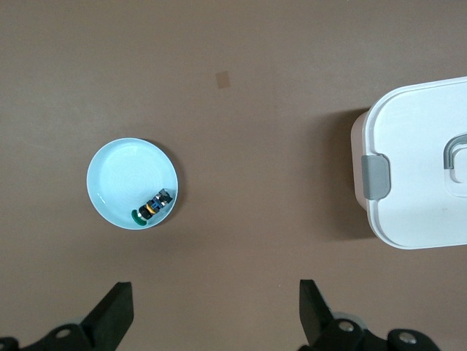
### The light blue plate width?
Around 7.3 inches across.

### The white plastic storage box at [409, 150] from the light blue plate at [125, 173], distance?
My estimate is 19.7 inches.

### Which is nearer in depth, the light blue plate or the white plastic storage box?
The white plastic storage box sits closer.

